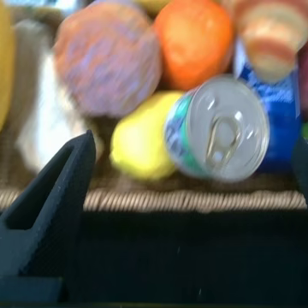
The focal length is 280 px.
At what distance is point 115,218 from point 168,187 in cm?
5.5

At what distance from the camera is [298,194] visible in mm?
186

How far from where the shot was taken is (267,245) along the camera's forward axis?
24.2cm

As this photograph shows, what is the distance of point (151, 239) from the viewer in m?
0.242

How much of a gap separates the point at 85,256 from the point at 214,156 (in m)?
0.147

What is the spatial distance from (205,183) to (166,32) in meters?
0.124

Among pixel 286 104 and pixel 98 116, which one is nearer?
pixel 286 104

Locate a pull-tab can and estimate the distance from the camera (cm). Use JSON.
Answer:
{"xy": [219, 127], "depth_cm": 16.1}

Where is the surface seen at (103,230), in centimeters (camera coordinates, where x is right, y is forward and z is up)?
(-4.4, 24.3, -6.6)

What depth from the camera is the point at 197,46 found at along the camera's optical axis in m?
0.204

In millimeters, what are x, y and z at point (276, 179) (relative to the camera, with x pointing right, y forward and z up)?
(110, 244, -23)

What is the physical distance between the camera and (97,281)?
9.15 inches

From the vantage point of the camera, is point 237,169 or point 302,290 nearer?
point 237,169

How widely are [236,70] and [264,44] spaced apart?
0.145 feet

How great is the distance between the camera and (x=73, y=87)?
18.2 cm

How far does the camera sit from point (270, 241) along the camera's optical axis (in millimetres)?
243

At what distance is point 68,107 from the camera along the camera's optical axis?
0.703 feet
